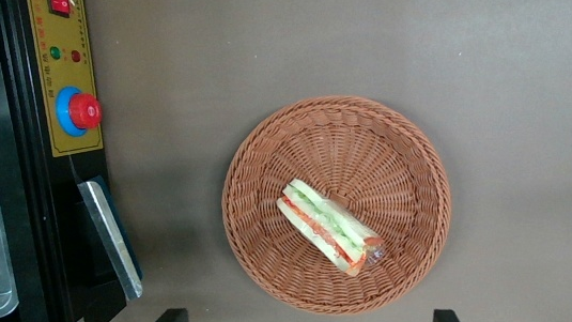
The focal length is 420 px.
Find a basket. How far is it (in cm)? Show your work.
Position in the image: (257, 188)
Edge pixels: (221, 205), (451, 205)
Span in pixels = 451 - 221 = 230 px
Real span ~ 29.5 cm
Distance = focal length * real span / span in pixels = 420 * 29.5 / 230 = 53.9 cm
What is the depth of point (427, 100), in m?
0.554
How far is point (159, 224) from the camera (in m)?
0.595
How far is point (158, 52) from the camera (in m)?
0.542
